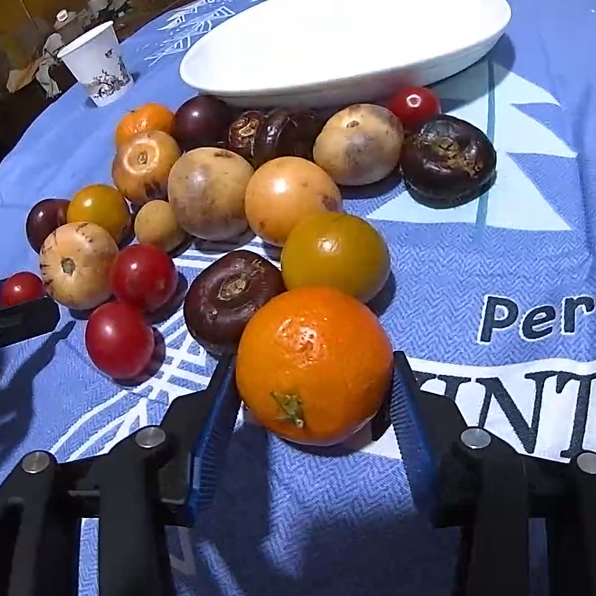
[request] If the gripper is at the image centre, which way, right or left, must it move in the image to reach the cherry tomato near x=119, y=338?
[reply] left
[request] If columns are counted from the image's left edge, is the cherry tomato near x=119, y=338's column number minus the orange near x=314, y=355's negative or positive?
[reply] negative
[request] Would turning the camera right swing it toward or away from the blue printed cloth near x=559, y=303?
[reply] toward
